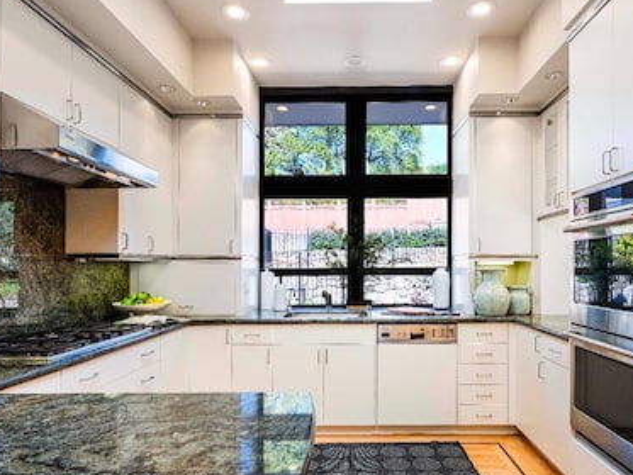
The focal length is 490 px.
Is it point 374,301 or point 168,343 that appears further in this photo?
point 374,301

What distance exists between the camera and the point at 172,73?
11.1ft

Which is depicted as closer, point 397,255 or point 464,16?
point 464,16

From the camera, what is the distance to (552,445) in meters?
2.78

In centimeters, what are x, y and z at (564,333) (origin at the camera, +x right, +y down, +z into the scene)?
(141, 54, 260)

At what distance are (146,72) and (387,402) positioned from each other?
9.28 ft

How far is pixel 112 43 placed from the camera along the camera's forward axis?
9.61 ft

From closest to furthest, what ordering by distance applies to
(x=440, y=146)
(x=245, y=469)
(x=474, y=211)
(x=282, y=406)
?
(x=245, y=469) < (x=282, y=406) < (x=474, y=211) < (x=440, y=146)

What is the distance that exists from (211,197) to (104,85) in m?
1.21

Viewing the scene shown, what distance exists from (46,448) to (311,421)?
538 millimetres

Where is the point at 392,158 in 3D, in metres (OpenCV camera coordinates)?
(0.73, -0.72, 4.54)

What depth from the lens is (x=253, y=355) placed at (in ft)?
12.1

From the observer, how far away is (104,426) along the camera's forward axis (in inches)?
44.3

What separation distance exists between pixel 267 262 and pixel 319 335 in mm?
1166

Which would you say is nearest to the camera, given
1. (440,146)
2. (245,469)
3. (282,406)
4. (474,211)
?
(245,469)

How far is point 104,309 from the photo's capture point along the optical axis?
12.0 feet

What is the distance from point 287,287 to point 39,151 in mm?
2575

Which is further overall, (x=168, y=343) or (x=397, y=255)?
(x=397, y=255)

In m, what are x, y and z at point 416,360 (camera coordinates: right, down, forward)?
(0.77, 0.94, 3.57)

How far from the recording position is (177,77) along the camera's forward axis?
11.3 feet

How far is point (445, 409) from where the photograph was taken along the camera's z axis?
11.5ft

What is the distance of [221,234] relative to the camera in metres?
4.01

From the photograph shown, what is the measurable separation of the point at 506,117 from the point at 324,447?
2887 mm
